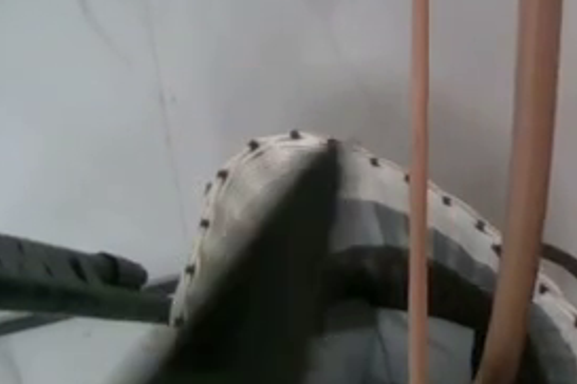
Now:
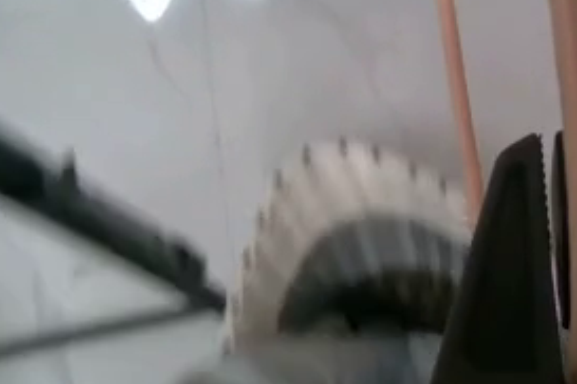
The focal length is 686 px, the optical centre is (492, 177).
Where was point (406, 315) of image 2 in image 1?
[376, 293]
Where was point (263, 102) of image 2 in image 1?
[210, 61]
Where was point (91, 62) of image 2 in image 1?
[13, 19]
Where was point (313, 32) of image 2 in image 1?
out of view
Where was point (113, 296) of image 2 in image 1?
hidden
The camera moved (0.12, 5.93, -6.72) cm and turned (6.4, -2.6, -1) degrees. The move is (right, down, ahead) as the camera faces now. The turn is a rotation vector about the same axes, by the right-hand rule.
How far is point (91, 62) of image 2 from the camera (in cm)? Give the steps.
Match in image 1: (13, 19)
Lens distortion: too large to triangulate
Depth by eye: about 113.4 cm
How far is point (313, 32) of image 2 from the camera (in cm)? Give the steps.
Match in image 1: out of view, so can't triangulate
Depth by eye: about 119.3 cm
